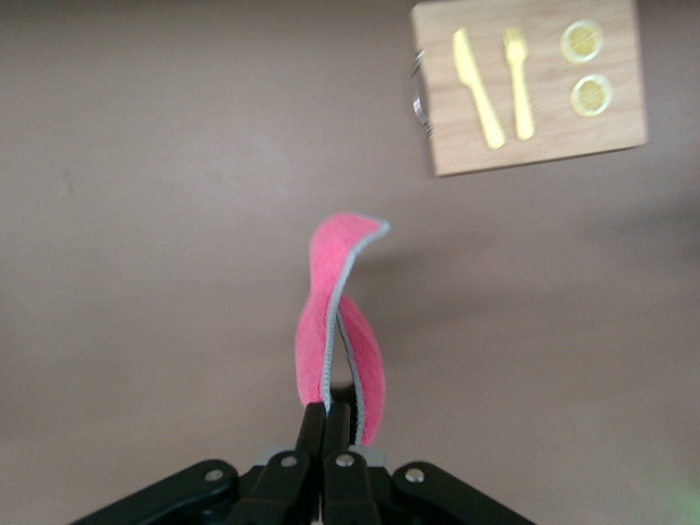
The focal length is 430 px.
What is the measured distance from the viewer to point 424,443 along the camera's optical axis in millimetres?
662

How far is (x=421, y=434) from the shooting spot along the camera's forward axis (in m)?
0.66

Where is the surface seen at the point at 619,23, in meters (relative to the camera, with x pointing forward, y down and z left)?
(0.631, -0.366, -0.399)

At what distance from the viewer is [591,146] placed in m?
0.64

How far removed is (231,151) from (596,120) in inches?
21.54

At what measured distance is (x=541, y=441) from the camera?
2.246ft

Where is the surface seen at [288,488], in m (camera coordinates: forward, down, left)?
(0.104, 0.054, 0.016)

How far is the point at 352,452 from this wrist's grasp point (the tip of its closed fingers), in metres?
0.04

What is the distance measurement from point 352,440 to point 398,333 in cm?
49.3

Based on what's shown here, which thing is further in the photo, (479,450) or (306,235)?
(479,450)

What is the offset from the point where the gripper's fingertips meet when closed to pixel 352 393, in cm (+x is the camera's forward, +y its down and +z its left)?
(0.5, -1.2, -1.0)

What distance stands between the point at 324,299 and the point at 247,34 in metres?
0.52

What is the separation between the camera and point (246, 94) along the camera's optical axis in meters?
0.59

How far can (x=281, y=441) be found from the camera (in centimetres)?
63.6

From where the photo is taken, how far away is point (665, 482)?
71.8 centimetres

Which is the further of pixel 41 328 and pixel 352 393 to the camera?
pixel 41 328

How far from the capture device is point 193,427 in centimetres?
61.9

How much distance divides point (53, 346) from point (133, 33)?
443 mm

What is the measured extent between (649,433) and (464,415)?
32.8 centimetres

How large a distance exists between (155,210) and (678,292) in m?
0.82

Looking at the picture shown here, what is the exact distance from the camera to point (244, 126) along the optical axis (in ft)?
1.94

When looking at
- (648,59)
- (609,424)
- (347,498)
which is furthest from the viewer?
(609,424)

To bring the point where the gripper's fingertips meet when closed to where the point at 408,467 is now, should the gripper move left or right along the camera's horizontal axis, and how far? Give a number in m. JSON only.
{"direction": "right", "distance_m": 0.025}

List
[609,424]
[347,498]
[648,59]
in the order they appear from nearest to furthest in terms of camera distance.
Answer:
1. [347,498]
2. [648,59]
3. [609,424]

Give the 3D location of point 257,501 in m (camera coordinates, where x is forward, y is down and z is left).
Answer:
(0.093, 0.052, 0.021)

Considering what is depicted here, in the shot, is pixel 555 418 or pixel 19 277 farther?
pixel 555 418

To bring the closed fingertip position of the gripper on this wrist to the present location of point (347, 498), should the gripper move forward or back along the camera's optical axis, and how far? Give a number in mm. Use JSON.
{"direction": "back", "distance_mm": 68}
